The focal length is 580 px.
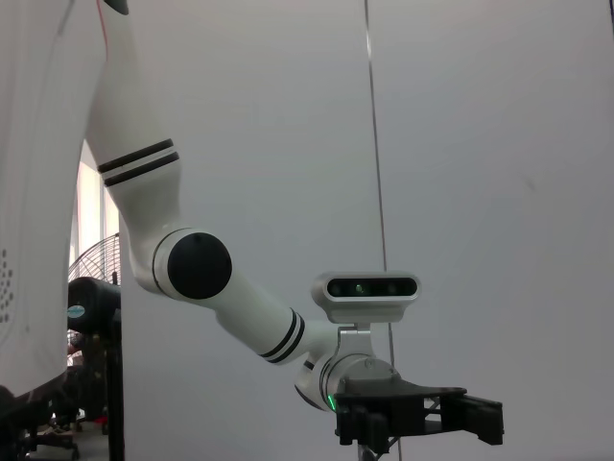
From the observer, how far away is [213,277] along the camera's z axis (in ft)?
1.635

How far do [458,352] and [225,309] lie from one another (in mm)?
465

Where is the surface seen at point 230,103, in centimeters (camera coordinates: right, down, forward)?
(-12.8, -19.9, 89.9)

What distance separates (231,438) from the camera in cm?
85.0

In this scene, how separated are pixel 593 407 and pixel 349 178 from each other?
50.1 centimetres

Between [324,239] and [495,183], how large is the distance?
10.95 inches

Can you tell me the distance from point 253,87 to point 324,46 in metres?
0.129

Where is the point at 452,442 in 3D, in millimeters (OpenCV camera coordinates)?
(205, 311, 866)

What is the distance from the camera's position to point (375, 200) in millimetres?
893

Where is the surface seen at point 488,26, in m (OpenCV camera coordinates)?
(0.276, -0.324, 0.924)

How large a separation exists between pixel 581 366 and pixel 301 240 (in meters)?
0.461

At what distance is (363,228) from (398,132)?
0.161m

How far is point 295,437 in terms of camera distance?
0.855m

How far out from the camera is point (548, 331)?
0.883m

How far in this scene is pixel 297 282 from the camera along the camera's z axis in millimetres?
876

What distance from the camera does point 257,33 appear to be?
2.984 ft

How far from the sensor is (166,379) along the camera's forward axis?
855mm

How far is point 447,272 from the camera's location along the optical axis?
2.908 ft
